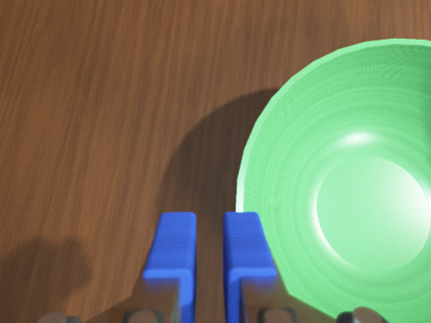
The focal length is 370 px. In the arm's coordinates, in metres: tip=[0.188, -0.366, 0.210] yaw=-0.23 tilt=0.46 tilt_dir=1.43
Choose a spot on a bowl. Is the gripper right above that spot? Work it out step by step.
Bowl: at (419, 188)
Spot straight below the gripper: (218, 236)
Offset right in the image ≈ 0.119 m
Offset up in the image ≈ 0.026 m
Image right, in the arm's axes = (cos(yaw), sin(yaw)) = (cos(-0.23), sin(-0.23)) = (0.974, -0.228)
Image up, in the arm's axes = (-sin(yaw), cos(yaw)) = (0.228, 0.974)
Move = offset right × image right + offset up × image up = 0.119 × (0.974, -0.228) + 0.026 × (0.228, 0.974) = (0.122, -0.002) m
New position = tip + move = (0.188, -0.366) + (0.122, -0.002) = (0.310, -0.368) m
Length of the move = √(0.122² + (-0.002)²) = 0.122 m
Lined up (within 0.02 m)? 0.122 ≥ 0.02, so no
